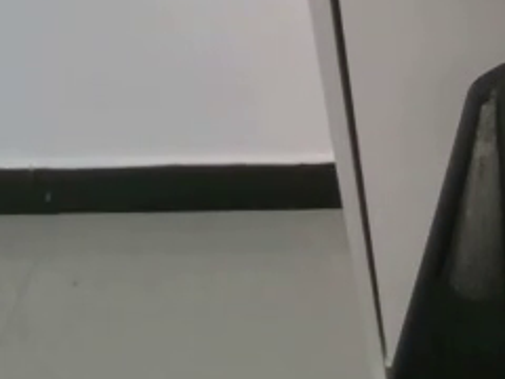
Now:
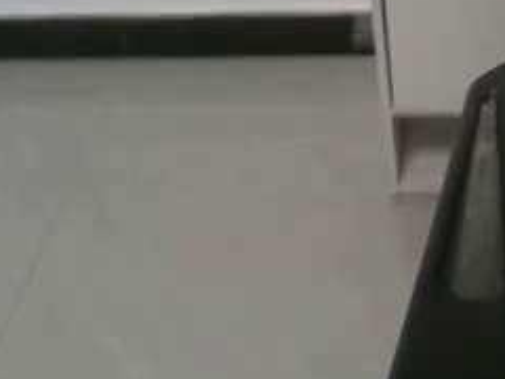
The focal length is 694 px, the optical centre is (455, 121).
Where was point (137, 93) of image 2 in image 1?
[58, 268]
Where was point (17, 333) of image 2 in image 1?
out of view
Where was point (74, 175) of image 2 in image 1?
out of view
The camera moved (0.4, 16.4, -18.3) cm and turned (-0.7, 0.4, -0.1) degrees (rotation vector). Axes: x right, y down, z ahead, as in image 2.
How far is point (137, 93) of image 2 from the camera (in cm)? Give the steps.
Match in image 1: (58, 268)
Lens distortion: small
Without the rotation = (58, 268) rotated by (0.7, -0.4, 0.1) degrees = (52, 259)
Parallax in y = 259 − 93 = 166 px
Pixels from centre = 259 − 121 = 138 px
Depth = (focal length × move down − pixels from centre × move ahead) ÷ parallax = (694 × 16.4 − 138 × (-18.3)) ÷ 166 = (11381.6 − (-2525.4)) ÷ 166 = 13907 ÷ 166 = 83.8 cm
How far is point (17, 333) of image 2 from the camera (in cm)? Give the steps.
Match in image 1: out of view, so can't triangulate
Depth ≈ 61.5 cm
